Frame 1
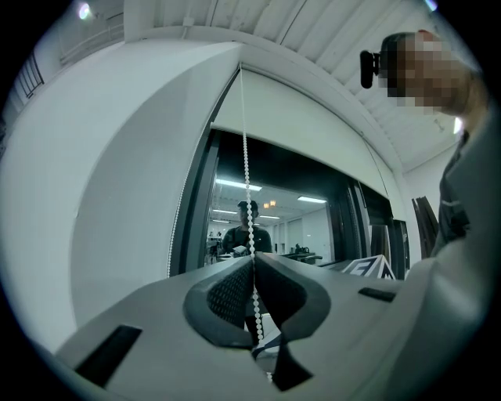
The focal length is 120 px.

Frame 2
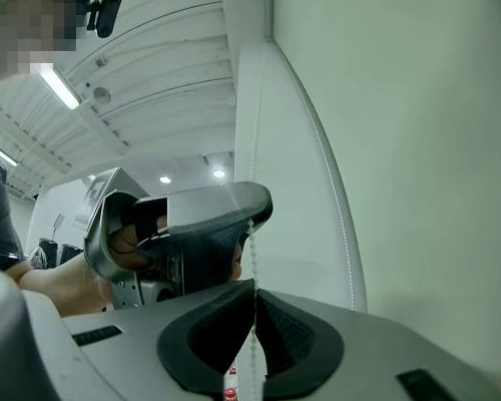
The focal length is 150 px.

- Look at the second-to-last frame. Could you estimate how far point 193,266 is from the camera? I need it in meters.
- 0.265 metres
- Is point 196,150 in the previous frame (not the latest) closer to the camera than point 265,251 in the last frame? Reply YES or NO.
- NO
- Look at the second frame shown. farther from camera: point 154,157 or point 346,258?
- Point 154,157
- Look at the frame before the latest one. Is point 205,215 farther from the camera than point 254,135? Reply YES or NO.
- NO
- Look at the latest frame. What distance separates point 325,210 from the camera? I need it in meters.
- 0.270 metres
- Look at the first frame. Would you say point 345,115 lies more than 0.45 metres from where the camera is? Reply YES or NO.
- YES
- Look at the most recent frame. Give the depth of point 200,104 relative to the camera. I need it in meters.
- 1.461 metres
